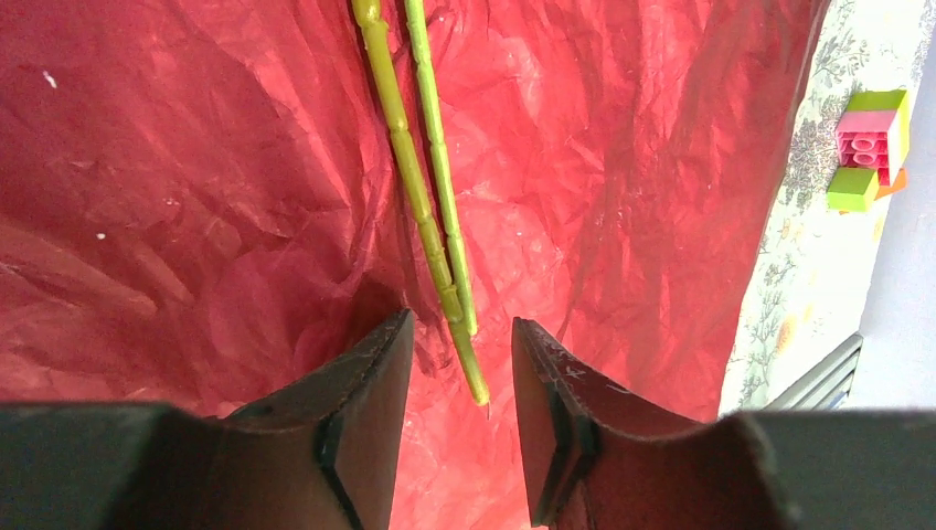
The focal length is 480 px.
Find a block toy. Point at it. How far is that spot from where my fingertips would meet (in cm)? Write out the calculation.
Where the fingertips would meet: pixel (463, 329), depth ~ 14.9 cm
Block toy: pixel (872, 131), depth ~ 33.9 cm
Forward = object depth - fingertip depth = 33.9 - 14.9 = 19.0 cm
Right of the fingertips ~ 29.3 cm
Down from the fingertips ~ -11.8 cm
Distance = sqrt(forward**2 + right**2 + down**2) = sqrt(19.0**2 + 29.3**2 + (-11.8)**2) = 36.9 cm
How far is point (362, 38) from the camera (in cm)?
12.2
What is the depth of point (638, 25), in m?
0.18
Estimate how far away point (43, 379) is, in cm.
9.8
